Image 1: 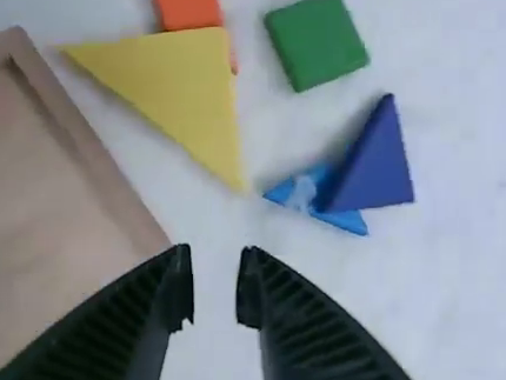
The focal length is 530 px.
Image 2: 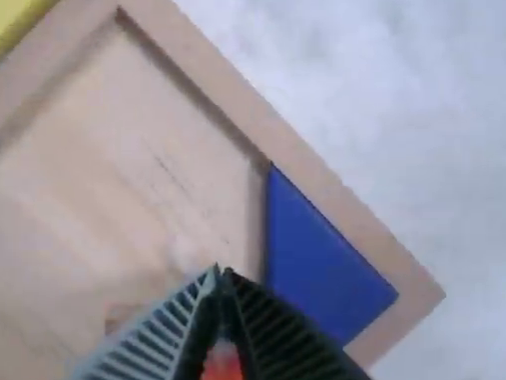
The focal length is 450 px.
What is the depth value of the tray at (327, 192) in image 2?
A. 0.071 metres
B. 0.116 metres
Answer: B. 0.116 metres
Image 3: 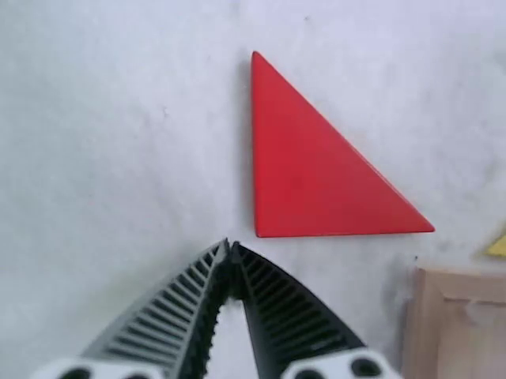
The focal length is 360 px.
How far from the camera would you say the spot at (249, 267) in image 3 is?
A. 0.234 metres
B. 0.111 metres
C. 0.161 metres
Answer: B. 0.111 metres
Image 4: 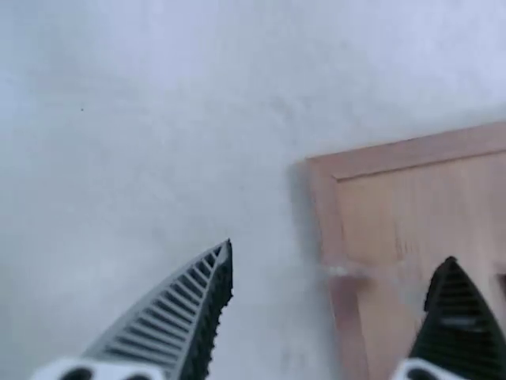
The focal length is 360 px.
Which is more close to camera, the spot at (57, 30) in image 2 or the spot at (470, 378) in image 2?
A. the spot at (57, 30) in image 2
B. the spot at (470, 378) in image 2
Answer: A. the spot at (57, 30) in image 2
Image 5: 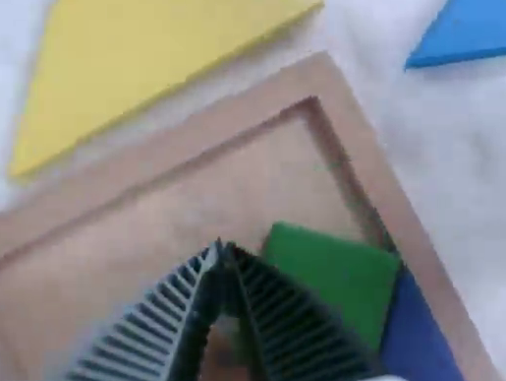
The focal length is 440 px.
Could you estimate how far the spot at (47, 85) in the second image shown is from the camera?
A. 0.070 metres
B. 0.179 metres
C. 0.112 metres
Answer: C. 0.112 metres
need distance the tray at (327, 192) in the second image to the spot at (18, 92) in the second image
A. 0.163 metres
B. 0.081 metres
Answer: B. 0.081 metres
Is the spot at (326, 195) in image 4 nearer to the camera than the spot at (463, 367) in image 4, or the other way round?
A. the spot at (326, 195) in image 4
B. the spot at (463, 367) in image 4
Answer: B. the spot at (463, 367) in image 4
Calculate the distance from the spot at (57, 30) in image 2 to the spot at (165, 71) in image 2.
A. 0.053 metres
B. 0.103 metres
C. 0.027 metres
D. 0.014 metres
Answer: C. 0.027 metres
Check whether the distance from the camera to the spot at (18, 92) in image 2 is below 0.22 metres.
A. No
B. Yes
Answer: B. Yes
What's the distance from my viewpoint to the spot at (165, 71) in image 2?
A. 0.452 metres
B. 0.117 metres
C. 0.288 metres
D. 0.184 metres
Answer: B. 0.117 metres
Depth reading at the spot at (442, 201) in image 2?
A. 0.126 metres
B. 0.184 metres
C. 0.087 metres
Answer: A. 0.126 metres
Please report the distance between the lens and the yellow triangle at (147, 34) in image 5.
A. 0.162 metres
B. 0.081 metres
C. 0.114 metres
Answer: C. 0.114 metres
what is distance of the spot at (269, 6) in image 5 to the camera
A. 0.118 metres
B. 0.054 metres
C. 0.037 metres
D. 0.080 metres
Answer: A. 0.118 metres
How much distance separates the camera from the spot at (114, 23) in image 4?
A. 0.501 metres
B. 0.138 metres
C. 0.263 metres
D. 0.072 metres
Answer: B. 0.138 metres
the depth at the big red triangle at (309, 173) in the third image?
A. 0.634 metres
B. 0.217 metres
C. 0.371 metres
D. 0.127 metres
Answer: D. 0.127 metres
